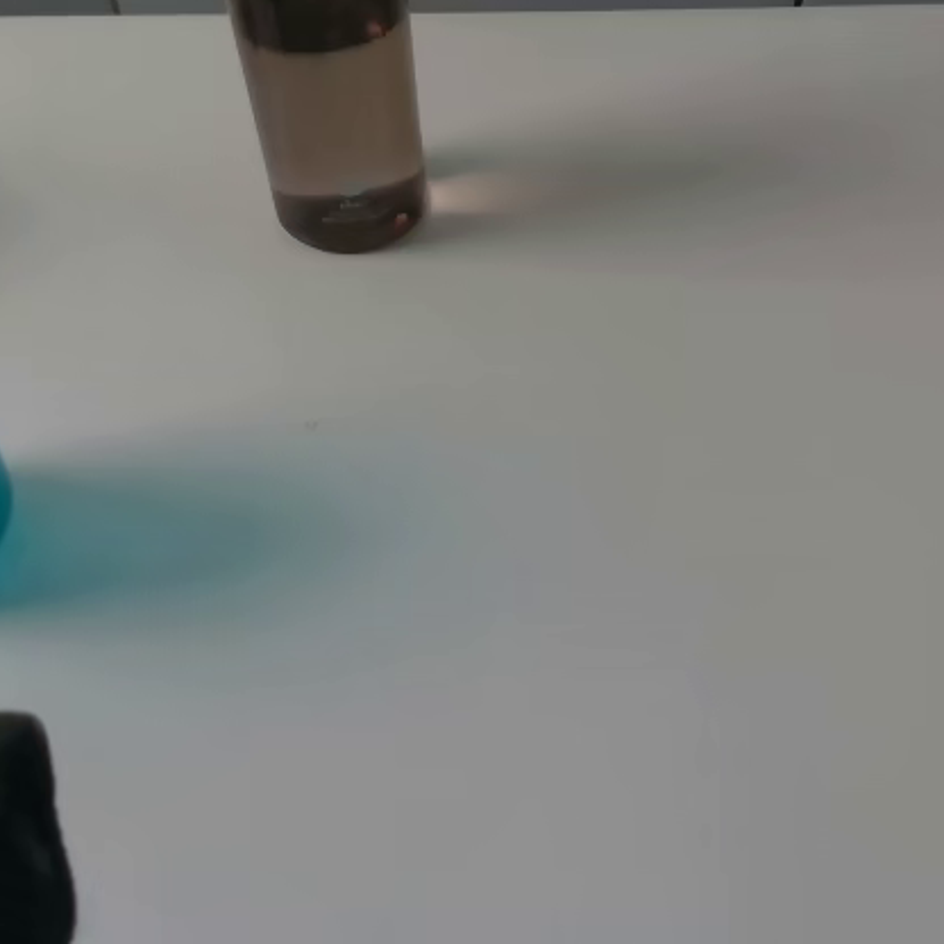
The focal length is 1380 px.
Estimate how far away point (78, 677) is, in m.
0.39
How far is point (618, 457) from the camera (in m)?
0.45
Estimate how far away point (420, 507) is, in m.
0.43
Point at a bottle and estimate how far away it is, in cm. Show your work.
Pixel: (325, 85)
Endpoints: (241, 57), (411, 41)
Size in the image = √((411 - 241)² + (57 - 41)²) = 171 px
True size ≈ 5.7 cm
Depth = focal length × true size / size in the image = 1380 × 5.7 / 171 = 46.0 cm
